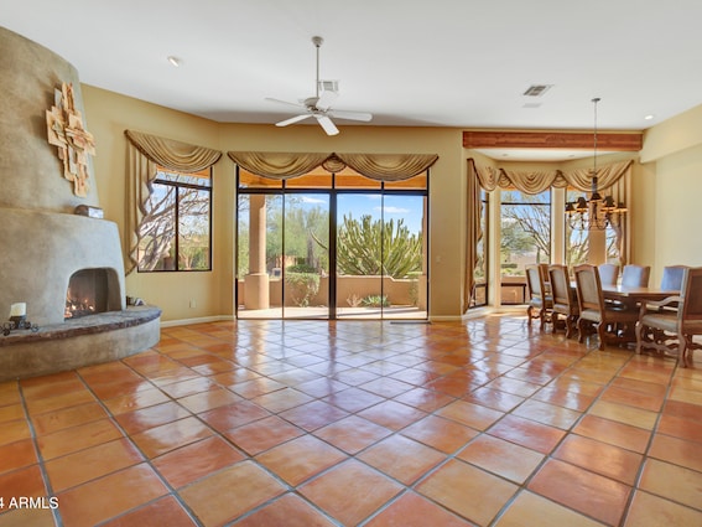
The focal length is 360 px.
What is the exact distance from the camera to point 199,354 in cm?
430

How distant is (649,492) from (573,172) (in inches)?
272

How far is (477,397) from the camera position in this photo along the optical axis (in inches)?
116

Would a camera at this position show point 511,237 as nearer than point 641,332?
No

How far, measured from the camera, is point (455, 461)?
6.64ft

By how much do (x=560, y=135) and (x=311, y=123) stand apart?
14.9 ft

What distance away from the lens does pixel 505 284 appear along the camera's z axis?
26.5 ft

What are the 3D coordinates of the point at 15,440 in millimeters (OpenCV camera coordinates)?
(-2060, 1091, 2338)

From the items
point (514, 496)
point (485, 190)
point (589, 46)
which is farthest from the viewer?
point (485, 190)

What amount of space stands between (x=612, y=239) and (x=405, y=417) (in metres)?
6.81

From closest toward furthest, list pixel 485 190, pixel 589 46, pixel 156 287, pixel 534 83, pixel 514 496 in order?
pixel 514 496 → pixel 589 46 → pixel 534 83 → pixel 156 287 → pixel 485 190

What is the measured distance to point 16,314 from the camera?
138 inches

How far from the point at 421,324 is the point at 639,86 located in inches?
179

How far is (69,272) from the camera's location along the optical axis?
4.03 metres

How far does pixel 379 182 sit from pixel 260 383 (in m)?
4.44

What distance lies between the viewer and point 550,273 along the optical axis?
5.27m

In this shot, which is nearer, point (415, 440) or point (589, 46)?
point (415, 440)

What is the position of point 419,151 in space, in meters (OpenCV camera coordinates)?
(1.23, -2.00, 6.49)

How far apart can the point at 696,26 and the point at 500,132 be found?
322 centimetres

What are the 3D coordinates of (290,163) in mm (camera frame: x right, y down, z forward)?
(-1028, -1715, 6298)

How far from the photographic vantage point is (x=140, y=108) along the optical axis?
18.3ft

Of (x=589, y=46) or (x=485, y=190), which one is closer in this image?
(x=589, y=46)

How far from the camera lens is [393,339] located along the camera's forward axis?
5.06 metres
